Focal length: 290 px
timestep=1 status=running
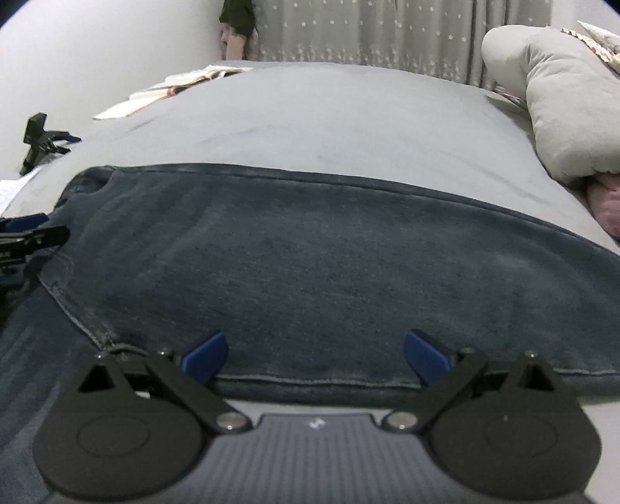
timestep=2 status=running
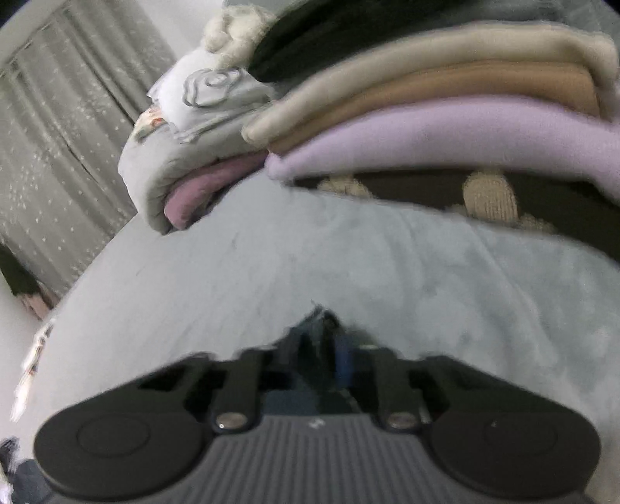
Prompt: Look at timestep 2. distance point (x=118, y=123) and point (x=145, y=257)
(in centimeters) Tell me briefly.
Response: Best guess: 202.0 cm.

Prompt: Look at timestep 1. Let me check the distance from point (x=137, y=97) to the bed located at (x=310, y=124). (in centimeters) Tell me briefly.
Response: Straight line: 90.4 cm.

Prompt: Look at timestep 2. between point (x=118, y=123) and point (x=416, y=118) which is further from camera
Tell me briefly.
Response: Point (x=118, y=123) is more distant.

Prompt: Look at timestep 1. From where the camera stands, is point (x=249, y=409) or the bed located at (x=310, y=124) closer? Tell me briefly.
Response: Point (x=249, y=409), I think.

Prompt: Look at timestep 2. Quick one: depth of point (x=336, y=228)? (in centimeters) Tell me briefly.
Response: Depth: 27.6 cm.

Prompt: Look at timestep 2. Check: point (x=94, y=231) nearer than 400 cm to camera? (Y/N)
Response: Y

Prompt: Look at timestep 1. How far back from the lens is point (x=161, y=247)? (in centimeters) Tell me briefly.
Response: Roughly 19.4 cm.

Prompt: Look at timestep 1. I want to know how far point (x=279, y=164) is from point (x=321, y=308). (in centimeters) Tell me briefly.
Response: Somewhere around 20.7 cm.

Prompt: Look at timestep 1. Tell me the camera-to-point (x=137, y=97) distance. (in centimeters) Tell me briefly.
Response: It's roughly 81.3 cm from the lens.

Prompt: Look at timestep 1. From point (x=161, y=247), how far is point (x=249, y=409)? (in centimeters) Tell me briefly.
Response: 13.7 cm or so.

